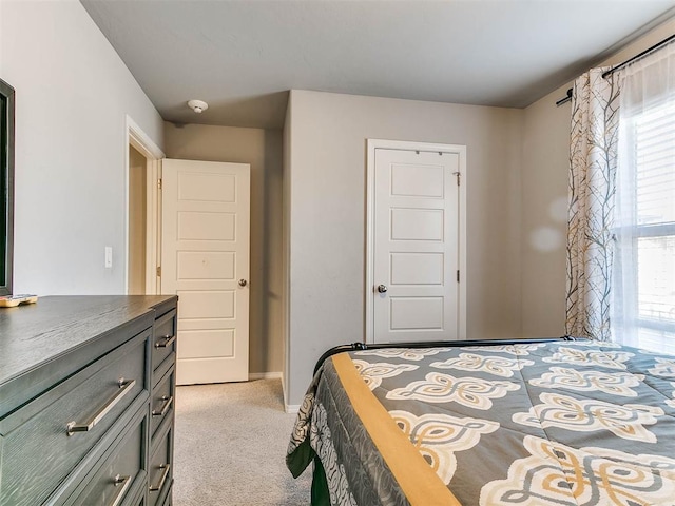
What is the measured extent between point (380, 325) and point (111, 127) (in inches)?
92.4

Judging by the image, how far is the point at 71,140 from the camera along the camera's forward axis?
1.63 metres

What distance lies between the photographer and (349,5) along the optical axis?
180cm

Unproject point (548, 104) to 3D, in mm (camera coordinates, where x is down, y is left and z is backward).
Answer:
(-1222, -1744, -2811)

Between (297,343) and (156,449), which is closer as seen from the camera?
(156,449)

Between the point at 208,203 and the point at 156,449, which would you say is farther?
the point at 208,203

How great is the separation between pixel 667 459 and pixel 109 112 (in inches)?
110

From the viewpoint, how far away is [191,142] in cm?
344

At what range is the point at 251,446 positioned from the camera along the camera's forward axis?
2160 millimetres

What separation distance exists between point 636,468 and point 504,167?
288 cm

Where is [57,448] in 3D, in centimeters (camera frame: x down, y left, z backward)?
(32, 46, -56)

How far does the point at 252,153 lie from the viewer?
3578 mm

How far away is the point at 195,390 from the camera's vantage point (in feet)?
10.2

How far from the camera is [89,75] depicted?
71.4 inches

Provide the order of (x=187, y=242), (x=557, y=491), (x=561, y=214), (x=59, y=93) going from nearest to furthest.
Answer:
(x=557, y=491), (x=59, y=93), (x=561, y=214), (x=187, y=242)

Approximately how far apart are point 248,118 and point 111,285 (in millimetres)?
2005

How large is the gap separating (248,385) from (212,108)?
2.60 metres

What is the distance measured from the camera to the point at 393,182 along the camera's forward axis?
2.88 meters

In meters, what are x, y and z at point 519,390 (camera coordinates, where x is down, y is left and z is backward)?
(0.41, -0.55, -1.03)

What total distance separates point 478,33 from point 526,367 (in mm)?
1904

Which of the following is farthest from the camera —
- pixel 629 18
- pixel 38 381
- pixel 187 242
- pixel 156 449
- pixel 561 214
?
pixel 187 242

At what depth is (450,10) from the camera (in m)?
1.83

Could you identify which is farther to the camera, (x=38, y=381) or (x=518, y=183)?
(x=518, y=183)
